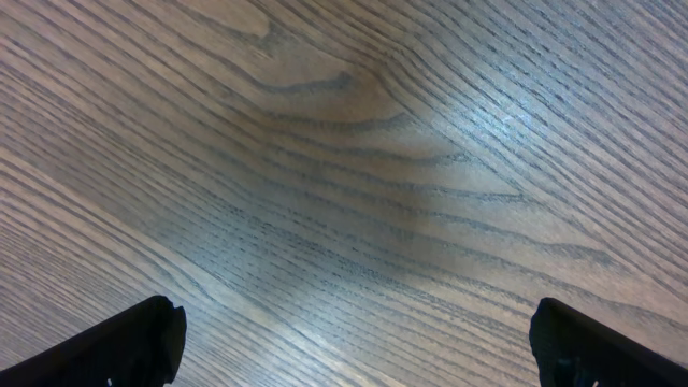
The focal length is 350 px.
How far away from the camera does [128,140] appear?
0.17 m

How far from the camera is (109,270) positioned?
18.6 cm

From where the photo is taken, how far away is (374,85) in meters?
0.15

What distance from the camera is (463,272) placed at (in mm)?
170

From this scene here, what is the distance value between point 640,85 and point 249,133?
0.544 feet

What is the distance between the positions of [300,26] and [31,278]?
200 mm

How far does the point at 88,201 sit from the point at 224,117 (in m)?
0.09

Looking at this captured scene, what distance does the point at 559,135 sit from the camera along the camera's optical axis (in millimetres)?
149

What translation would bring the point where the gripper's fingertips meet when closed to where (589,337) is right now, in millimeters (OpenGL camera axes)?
(51, 5, 25)

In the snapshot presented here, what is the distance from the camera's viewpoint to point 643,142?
14.7 cm

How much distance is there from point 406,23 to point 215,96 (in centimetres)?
8.8

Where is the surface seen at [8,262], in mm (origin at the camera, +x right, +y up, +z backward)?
(-186, -38, -190)

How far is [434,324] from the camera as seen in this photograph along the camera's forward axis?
0.589 feet

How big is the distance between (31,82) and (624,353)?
235 mm

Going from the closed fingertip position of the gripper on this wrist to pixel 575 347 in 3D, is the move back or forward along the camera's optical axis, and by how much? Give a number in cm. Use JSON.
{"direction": "back", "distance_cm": 2.2}

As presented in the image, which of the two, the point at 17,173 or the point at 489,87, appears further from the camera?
the point at 17,173

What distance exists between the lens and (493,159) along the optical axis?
0.15 m

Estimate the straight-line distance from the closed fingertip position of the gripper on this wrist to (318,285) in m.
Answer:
0.09

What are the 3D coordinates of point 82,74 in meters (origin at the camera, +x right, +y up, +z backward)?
(-0.121, 0.055, -0.158)

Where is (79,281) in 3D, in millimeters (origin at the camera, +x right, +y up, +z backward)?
(-147, -48, -190)

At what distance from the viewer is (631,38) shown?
0.14 metres

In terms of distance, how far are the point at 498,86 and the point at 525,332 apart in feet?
0.40

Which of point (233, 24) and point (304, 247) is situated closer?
point (233, 24)

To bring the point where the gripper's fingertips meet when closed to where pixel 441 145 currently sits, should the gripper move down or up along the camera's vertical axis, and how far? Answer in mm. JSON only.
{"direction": "up", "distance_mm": 55}
